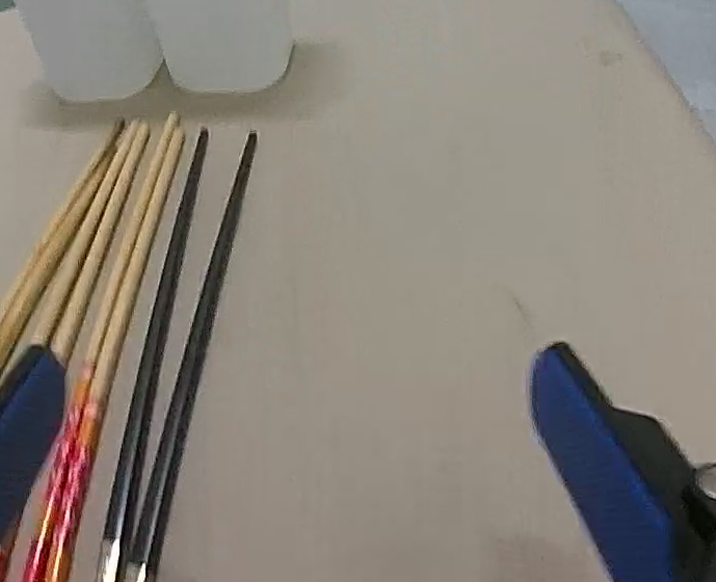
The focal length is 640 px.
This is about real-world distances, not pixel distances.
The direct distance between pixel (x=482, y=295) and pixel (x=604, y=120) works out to 5 inches.
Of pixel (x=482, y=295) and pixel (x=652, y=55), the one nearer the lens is pixel (x=482, y=295).
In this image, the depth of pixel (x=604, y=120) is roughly 11 inches.
